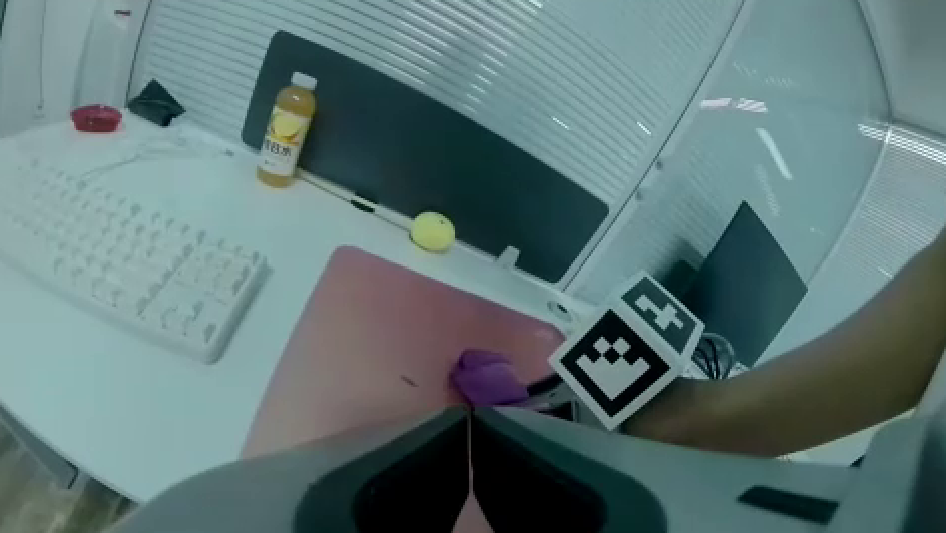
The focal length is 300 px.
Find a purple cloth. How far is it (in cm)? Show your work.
Location: (486, 375)
Edge pixels: (449, 376), (518, 376)
Size in pixels = 518 - 449 = 69 px
Real size ~ 7.3 cm
Depth = focal length * real size / size in pixels = 300 * 7.3 / 69 = 31.7 cm
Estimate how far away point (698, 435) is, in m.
0.150
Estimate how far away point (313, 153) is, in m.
0.544
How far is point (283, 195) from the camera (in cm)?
47.1
